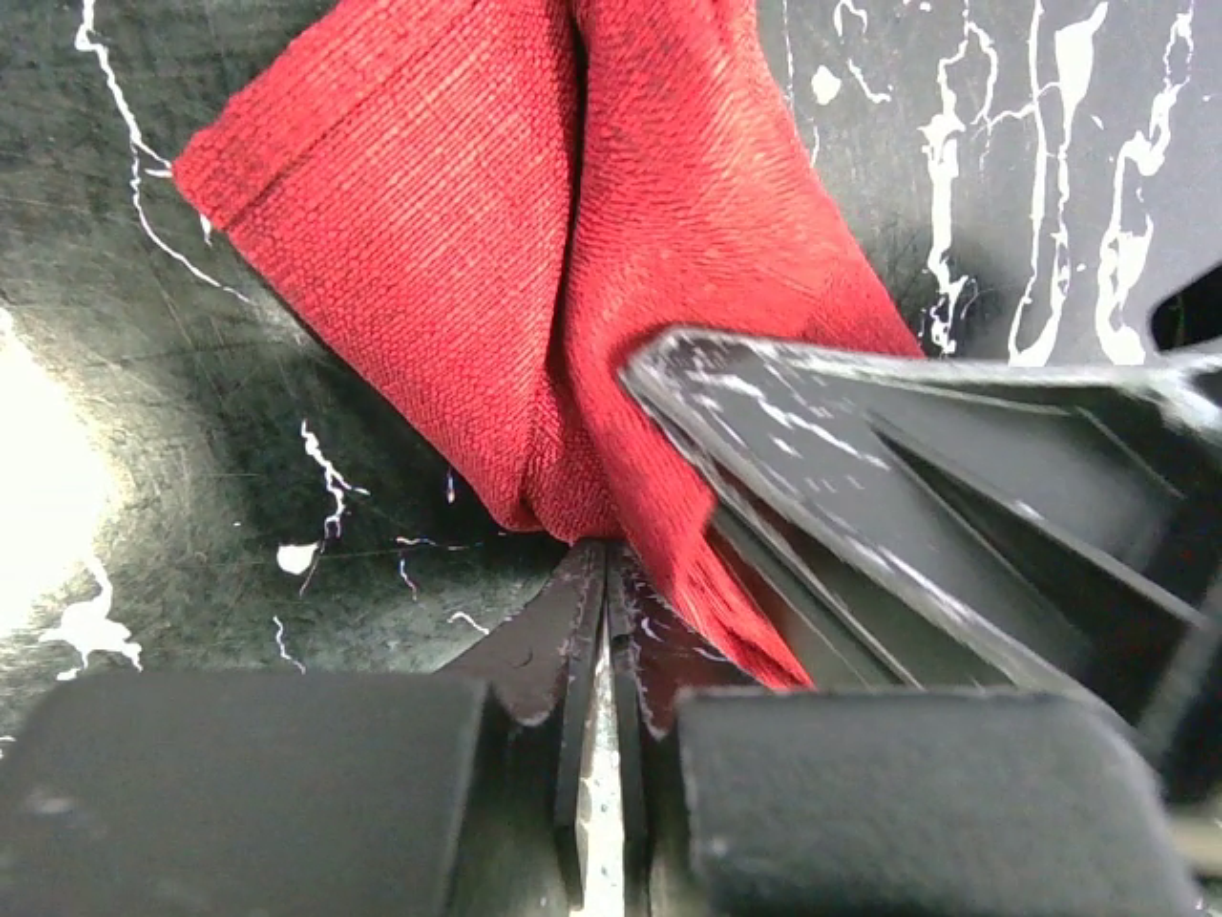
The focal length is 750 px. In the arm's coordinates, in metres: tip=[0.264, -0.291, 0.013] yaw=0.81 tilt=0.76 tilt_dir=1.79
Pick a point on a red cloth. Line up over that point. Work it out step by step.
Red cloth: at (489, 191)
Spot straight below the gripper: (593, 554)
Error right in the picture ≈ -0.024 m
Error up in the picture ≈ 0.068 m
Picture right, in the arm's axes = (cos(yaw), sin(yaw)) = (cos(0.81), sin(0.81)) = (0.689, 0.724)
Picture up, in the arm's axes = (-sin(yaw), cos(yaw)) = (-0.724, 0.689)
Move = error right * picture right + error up * picture up = -0.024 * (0.689, 0.724) + 0.068 * (-0.724, 0.689) = (-0.066, 0.029) m
Goal = tip + move = (0.264, -0.291) + (-0.066, 0.029) = (0.198, -0.262) m
Length of the move = sqrt((-0.066)^2 + 0.029^2) = 0.072 m
Lined up before the move (within 0.02 m)? 0.072 >= 0.02, so no
